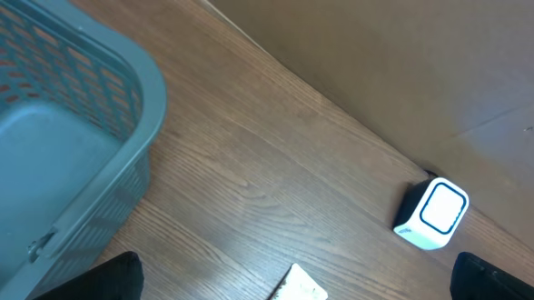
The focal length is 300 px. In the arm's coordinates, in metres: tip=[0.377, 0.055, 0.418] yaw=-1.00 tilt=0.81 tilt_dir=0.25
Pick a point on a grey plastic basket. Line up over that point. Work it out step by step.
Grey plastic basket: pixel (84, 86)
Where the gripper would land: (208, 258)
Error right in the image ≈ -0.171 m
Error up in the image ≈ 0.194 m
Image right, in the arm's axes = (cos(yaw), sin(yaw)) = (cos(-1.00), sin(-1.00)) = (0.540, -0.841)
Image up, in the arm's axes = (-sin(yaw), cos(yaw)) = (0.841, 0.540)
Move = error right · image right + error up · image up = -0.171 · (0.540, -0.841) + 0.194 · (0.841, 0.540) = (0.071, 0.249) m
New position = tip + move = (0.377, 0.055) + (0.071, 0.249) = (0.448, 0.304) m
Length of the move = √(0.071² + 0.249²) = 0.259 m
Lined up already (within 0.02 m)? 0.259 ≥ 0.02, so no
